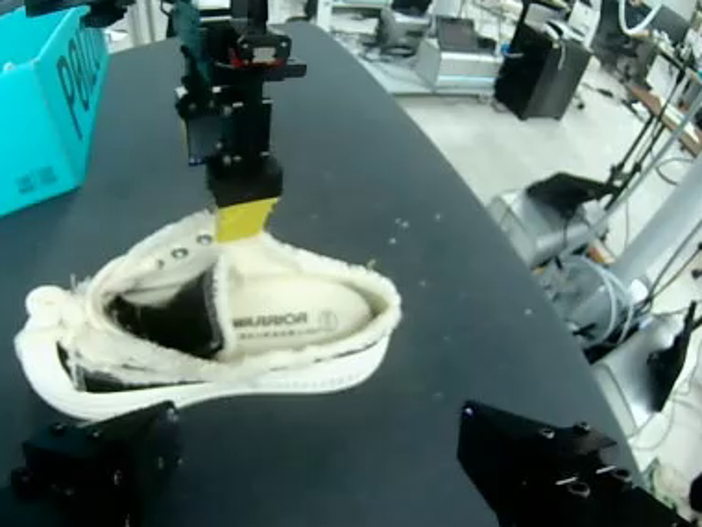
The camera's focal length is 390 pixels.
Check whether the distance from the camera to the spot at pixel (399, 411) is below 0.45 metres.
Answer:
Yes.
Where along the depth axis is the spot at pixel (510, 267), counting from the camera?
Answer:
34.9 centimetres.
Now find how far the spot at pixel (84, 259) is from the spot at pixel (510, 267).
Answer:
39.3 centimetres.
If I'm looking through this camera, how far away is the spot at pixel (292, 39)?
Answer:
60.4 centimetres.
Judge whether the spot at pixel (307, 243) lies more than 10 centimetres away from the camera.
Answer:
Yes.
